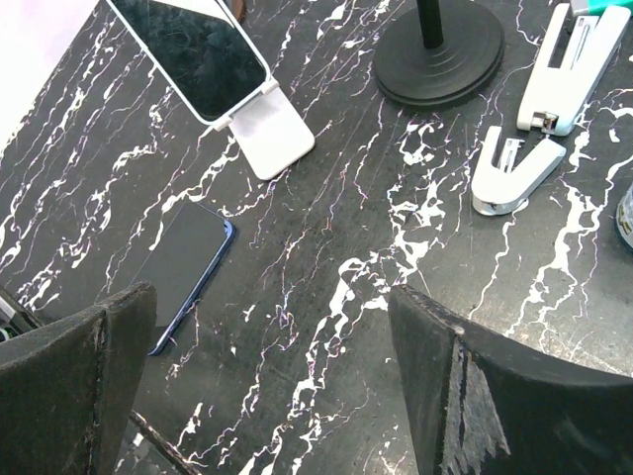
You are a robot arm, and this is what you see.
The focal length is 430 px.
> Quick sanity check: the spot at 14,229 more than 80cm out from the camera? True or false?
False.
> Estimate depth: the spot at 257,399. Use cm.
Somewhere near 34.6cm.
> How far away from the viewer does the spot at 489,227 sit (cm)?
The camera is 33.0cm from the spot at 489,227.
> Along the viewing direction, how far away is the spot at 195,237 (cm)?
I'd estimate 41.6cm.
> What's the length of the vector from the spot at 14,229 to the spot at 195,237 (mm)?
Looks like 297mm.
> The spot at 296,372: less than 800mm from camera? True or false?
True.
